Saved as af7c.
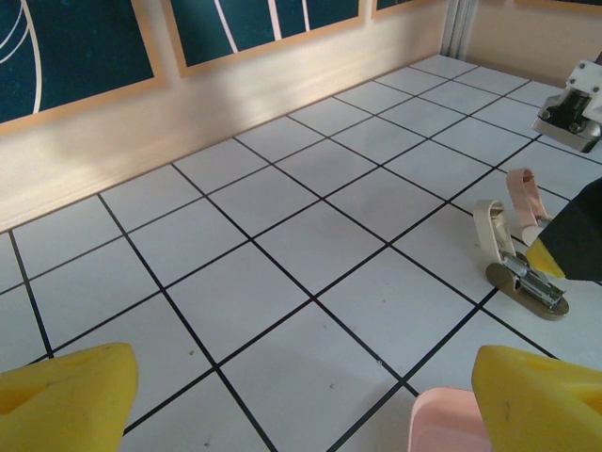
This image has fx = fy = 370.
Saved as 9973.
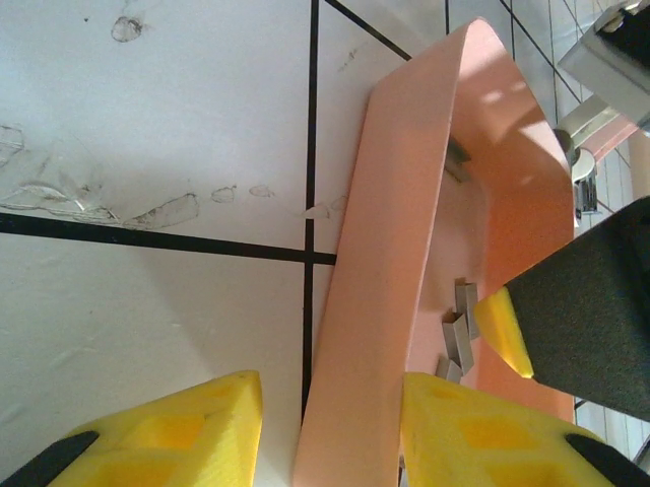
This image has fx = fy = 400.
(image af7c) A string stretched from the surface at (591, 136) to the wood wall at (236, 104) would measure 42.5cm.
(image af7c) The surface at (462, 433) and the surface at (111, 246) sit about 36.1cm from each other.
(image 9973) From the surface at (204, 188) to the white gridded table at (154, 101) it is 2.5cm.
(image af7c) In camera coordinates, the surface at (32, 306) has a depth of 34.0cm.
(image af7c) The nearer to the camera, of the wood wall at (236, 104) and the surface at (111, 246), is the surface at (111, 246).
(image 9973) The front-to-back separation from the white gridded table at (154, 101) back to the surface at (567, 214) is 10.0cm.
